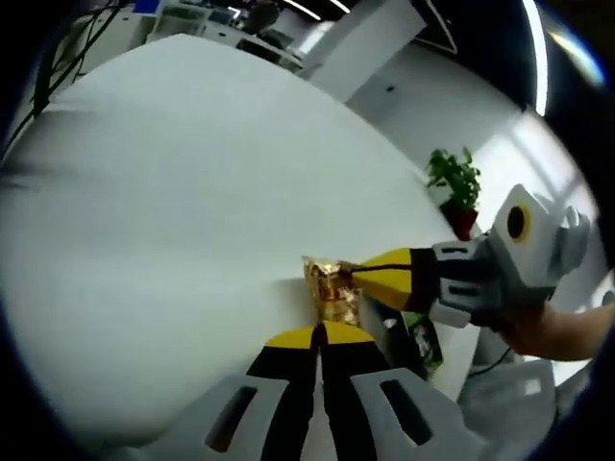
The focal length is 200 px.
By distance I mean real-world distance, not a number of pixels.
<question>Could you work out the distance between the spot at (x=474, y=281) and the spot at (x=259, y=144)? Answer in a sentence.</question>
<answer>The spot at (x=474, y=281) and the spot at (x=259, y=144) are 25.3 cm apart.</answer>
<question>Find the depth of the spot at (x=259, y=144). Answer in a sentence.</question>
<answer>In this image, the depth of the spot at (x=259, y=144) is roughly 21.9 cm.</answer>
<question>How much depth separates the spot at (x=474, y=281) from the spot at (x=381, y=150)? Answer in a sentence.</question>
<answer>The distance from the camera to the spot at (x=381, y=150) exceeds that to the spot at (x=474, y=281) by 62.7 cm.</answer>
<question>How much more remote from the camera is the spot at (x=253, y=99) than the spot at (x=376, y=341)? Answer in a sentence.</question>
<answer>The distance from the camera to the spot at (x=253, y=99) exceeds that to the spot at (x=376, y=341) by 13.8 cm.</answer>
